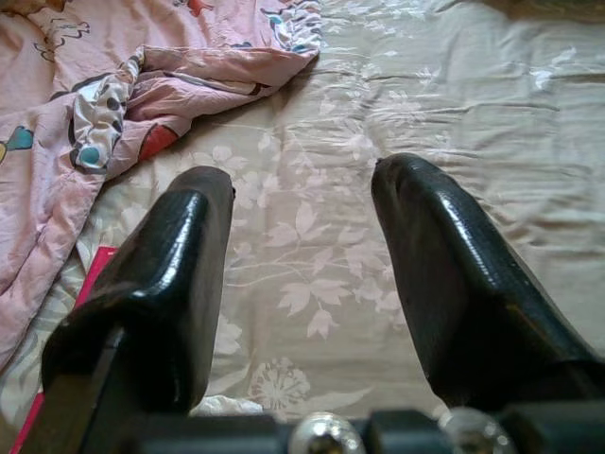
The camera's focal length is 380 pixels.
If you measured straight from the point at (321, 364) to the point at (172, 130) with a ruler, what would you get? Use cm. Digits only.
37.9
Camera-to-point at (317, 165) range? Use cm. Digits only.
52.6
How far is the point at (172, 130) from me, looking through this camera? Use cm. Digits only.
54.0
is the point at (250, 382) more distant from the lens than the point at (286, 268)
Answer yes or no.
No
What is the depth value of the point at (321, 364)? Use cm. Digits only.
36.4
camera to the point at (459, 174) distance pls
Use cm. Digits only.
51.1
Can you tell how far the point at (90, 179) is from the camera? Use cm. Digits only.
46.5
